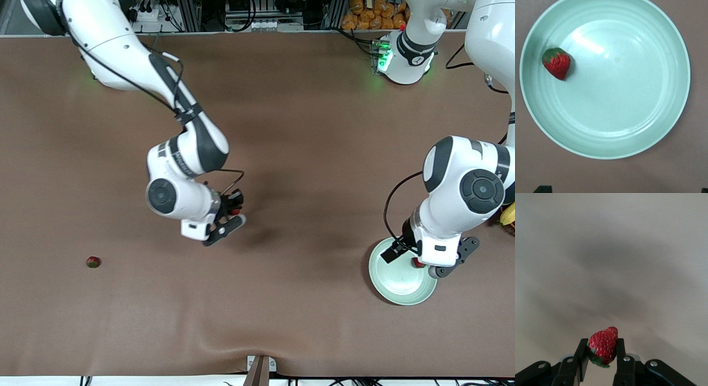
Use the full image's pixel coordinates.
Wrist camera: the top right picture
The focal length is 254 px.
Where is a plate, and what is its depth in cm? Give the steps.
Location: (621, 97)
Edges: (519, 73), (690, 73)
Apparent size = 690 − 519 = 171 px
Real size ≈ 19.8 cm
Distance = focal length × real size ÷ apparent size = 254 × 19.8 ÷ 171 = 29.4 cm
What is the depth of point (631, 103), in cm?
32.1
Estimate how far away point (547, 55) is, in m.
0.287
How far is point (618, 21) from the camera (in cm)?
30.8
